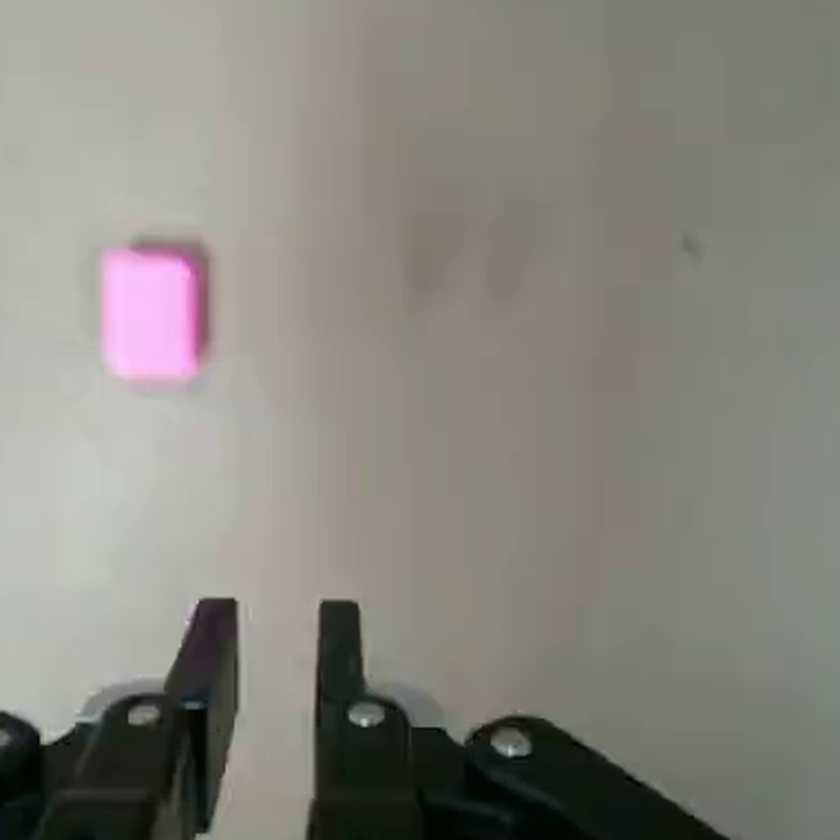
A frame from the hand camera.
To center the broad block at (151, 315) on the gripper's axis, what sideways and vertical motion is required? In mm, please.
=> 41 to the left; 55 up
